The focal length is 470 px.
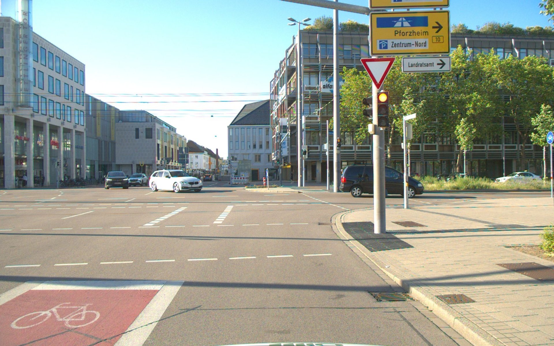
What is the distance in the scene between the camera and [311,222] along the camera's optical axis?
45.3 ft

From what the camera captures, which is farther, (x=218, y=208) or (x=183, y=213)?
(x=218, y=208)

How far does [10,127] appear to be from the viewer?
60.1 meters

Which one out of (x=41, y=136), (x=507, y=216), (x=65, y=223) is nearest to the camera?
(x=65, y=223)

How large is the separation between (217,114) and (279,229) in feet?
85.4

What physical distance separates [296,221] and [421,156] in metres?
57.6

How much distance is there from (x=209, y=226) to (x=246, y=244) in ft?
11.0

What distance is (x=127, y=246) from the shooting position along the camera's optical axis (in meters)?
9.41

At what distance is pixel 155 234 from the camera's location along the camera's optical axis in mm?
11197

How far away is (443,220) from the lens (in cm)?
1363

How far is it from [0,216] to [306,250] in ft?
38.8

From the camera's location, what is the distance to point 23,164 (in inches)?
2929

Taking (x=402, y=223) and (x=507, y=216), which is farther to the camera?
(x=507, y=216)

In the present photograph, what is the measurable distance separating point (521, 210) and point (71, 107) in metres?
78.2

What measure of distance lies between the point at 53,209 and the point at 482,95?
52.3m

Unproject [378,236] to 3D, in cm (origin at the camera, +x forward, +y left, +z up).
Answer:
(1081, -224, -146)

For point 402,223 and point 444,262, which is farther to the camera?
point 402,223

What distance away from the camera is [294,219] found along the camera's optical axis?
1443 cm

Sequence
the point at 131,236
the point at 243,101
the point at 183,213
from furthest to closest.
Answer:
1. the point at 243,101
2. the point at 183,213
3. the point at 131,236

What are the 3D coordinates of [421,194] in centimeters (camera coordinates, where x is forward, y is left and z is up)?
(2709, -815, -135)

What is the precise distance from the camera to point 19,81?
6106 cm

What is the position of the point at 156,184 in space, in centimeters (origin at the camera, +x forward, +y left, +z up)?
(3205, 862, -97)

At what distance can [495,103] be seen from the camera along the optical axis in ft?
198
